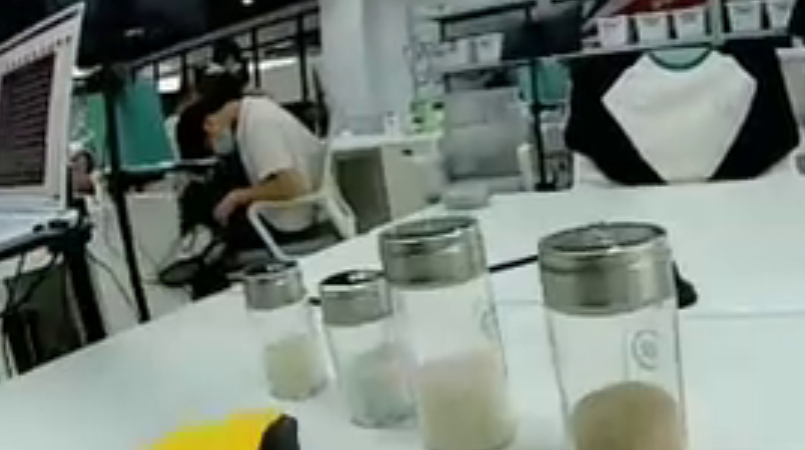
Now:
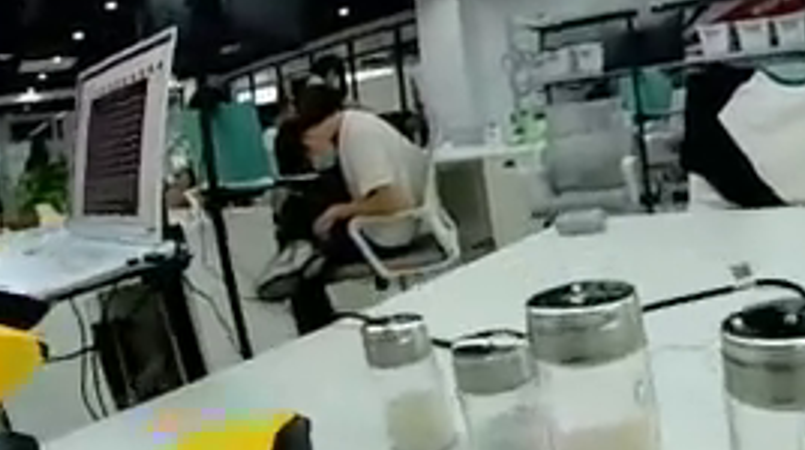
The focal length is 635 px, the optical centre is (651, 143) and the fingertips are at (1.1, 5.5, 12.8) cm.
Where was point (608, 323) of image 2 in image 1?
[449, 247]
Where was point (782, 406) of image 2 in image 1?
[593, 311]
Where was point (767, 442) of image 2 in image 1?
[587, 355]
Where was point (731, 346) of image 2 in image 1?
[549, 257]
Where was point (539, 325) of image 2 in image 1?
[389, 251]
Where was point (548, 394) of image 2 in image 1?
[406, 328]
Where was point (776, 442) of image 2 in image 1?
[598, 358]
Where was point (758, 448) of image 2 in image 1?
[578, 361]
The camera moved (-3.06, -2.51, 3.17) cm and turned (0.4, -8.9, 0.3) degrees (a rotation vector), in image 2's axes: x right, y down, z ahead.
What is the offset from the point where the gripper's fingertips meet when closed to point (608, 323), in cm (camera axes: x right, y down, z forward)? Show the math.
Match in image 1: (449, 247)
Lens distortion: small
Corrected for the turn = (449, 247) rotated by (-0.4, 8.9, -0.3) degrees = (554, 249)
Shift in y = 249 - 323 = -74 px
Pixels from centre = 249 - 143 = 106 px
Depth = (focal length * move down - pixels from centre * move ahead) / shift = (635 * (-2.51) - 106 * 3.17) / (-74) = (-1593.85 - 336.02) / (-74) = -1929.87 / (-74) = 26.1 cm
Right of the camera ~ -1.9 cm
Down from the camera ~ 7.6 cm
Offset = (right, down, depth) - fingertips = (-1.9, 7.6, 26.1) - (1.1, 5.5, 12.8) = (-3.0, 2.1, 13.3) cm
Between the fingers? no
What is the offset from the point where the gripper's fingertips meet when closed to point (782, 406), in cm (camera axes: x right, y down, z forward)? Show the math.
Match in image 1: (593, 311)
Lens distortion: too large to triangulate
Depth ~ 20.0 cm
Right of the camera ~ 4.5 cm
Down from the camera ~ 9.0 cm
Offset = (right, down, depth) - fingertips = (4.5, 9.0, 20.0) - (1.1, 5.5, 12.8) = (3.4, 3.5, 7.2) cm
Between the fingers? no
